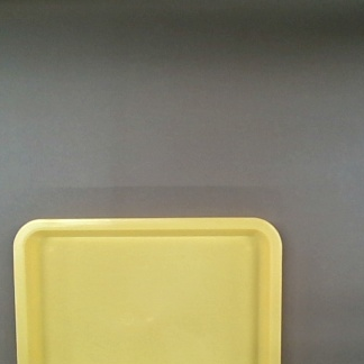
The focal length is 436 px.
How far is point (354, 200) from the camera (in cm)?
56.2
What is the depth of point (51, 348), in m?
0.577
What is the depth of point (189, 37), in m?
0.551
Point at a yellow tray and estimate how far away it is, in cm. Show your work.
Pixel: (150, 322)
Edge pixels: (16, 322), (282, 322)
Size in the image = 282 - 16 = 266 px
Actual size ≈ 33.5 cm
Distance from the camera = focal length · actual size / size in the image = 436 · 33.5 / 266 = 54.9 cm
